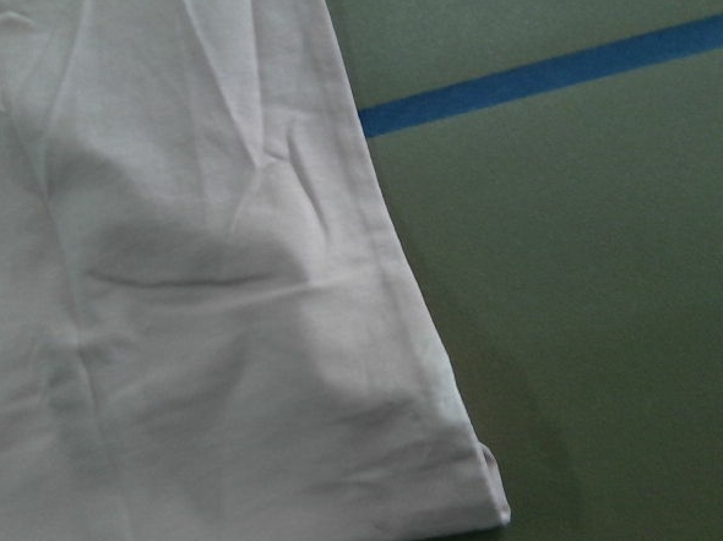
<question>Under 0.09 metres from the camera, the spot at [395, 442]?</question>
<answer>no</answer>
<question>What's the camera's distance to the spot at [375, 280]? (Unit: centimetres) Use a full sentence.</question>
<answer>The distance between the lens and the spot at [375, 280] is 17.5 centimetres.</answer>
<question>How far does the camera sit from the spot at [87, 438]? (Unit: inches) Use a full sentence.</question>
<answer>The spot at [87, 438] lies at roughly 7.1 inches from the camera.</answer>
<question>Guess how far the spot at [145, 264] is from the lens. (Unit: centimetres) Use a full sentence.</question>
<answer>Looking through the camera, the spot at [145, 264] is about 17.9 centimetres away.</answer>
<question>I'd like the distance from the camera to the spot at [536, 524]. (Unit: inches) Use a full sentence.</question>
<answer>The distance from the camera to the spot at [536, 524] is 6.7 inches.</answer>
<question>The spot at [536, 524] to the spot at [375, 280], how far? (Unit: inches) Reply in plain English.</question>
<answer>Straight-line distance, the spot at [536, 524] to the spot at [375, 280]: 3.4 inches.</answer>
